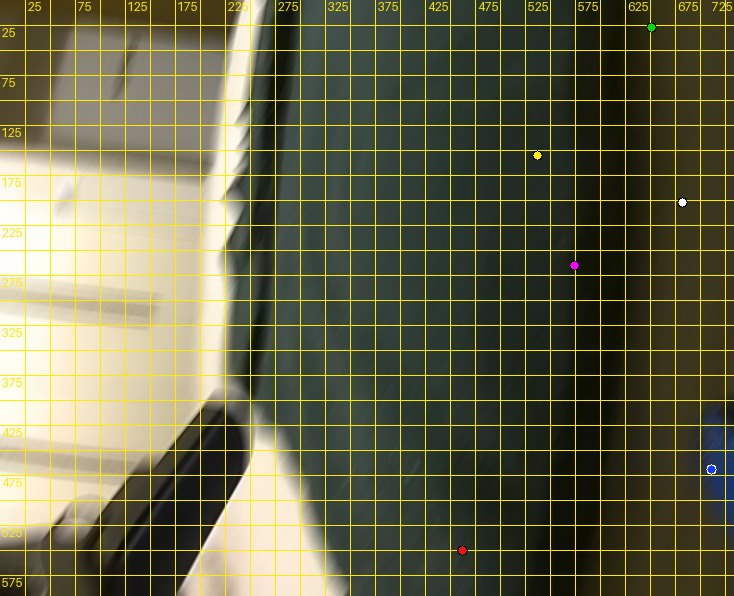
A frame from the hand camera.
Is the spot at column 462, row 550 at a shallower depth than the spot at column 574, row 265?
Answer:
no
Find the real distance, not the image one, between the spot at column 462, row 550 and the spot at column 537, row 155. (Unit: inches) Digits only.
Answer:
4.8
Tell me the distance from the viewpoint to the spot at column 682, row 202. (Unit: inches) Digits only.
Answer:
4.6
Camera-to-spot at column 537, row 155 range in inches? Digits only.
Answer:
5.3
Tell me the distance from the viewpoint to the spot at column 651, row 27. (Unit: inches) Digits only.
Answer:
4.8
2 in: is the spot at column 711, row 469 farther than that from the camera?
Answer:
yes
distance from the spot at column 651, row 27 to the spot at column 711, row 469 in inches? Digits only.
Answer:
4.7
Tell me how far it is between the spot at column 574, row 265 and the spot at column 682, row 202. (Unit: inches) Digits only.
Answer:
1.3
